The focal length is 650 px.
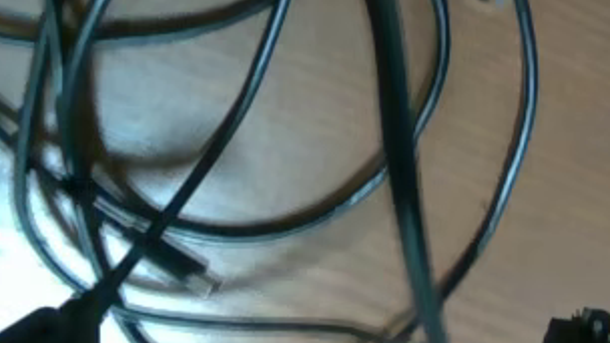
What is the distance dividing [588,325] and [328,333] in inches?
6.68

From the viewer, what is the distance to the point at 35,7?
0.628 ft

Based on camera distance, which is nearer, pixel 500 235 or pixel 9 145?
pixel 9 145

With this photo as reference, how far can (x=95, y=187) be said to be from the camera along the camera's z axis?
0.701 feet

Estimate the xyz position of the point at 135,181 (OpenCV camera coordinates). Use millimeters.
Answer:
(-56, 3, 217)

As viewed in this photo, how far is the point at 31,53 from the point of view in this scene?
19.6cm

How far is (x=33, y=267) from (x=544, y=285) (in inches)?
7.55

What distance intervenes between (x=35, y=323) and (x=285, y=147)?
0.457 ft

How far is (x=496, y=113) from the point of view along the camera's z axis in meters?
0.231

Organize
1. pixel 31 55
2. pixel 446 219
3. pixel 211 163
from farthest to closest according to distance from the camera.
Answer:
pixel 446 219 > pixel 211 163 > pixel 31 55

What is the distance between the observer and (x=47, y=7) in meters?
0.188

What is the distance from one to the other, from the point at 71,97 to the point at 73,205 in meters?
0.037

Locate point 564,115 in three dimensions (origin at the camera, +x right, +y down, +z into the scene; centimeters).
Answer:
(9.6, -2.1, 23.6)

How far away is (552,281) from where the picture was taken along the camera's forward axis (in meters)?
0.263

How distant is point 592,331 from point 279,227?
0.494 ft

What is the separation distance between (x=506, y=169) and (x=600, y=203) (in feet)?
0.153

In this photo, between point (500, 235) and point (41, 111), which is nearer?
point (41, 111)

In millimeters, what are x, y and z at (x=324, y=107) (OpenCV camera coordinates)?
(6, -22, 219)

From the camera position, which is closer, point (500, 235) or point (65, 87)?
point (65, 87)

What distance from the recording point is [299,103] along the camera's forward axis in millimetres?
217

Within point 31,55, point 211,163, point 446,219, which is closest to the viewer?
point 31,55

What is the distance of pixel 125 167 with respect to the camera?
0.215 metres

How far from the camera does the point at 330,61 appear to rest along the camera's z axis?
0.699 feet
